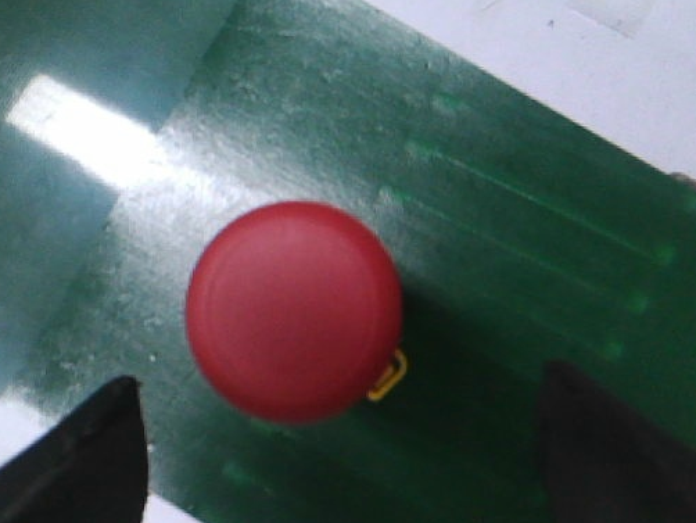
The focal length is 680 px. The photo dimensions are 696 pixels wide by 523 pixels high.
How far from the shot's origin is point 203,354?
4.88 inches

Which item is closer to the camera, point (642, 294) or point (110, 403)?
point (110, 403)

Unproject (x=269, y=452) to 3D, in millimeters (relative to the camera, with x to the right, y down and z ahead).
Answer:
(-22, 52, 190)

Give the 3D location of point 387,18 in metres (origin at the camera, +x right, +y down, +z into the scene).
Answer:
(0.011, -0.070, 0.195)

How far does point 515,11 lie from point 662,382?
0.153 metres

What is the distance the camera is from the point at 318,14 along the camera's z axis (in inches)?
7.68

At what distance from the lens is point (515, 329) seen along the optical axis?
19.2 centimetres

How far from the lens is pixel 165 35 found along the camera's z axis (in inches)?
7.66

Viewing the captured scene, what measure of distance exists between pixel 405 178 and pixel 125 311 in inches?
3.43

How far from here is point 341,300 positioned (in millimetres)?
123

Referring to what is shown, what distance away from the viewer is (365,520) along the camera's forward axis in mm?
189

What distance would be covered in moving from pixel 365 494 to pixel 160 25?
0.473 feet

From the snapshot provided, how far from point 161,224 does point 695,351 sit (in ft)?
0.500

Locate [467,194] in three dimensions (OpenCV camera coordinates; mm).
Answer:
(34, -19, 193)

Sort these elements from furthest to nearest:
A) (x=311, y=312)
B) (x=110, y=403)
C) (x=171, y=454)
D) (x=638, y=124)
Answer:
(x=638, y=124) > (x=171, y=454) > (x=311, y=312) > (x=110, y=403)

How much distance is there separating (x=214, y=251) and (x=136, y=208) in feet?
0.246

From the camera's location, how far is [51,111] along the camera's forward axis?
7.60 inches

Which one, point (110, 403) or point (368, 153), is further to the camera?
point (368, 153)

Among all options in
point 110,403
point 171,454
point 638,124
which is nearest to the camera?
point 110,403

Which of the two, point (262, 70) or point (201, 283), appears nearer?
point (201, 283)

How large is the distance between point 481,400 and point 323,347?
8.4 cm

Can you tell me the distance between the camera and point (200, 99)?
194 millimetres

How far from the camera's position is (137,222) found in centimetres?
19.2
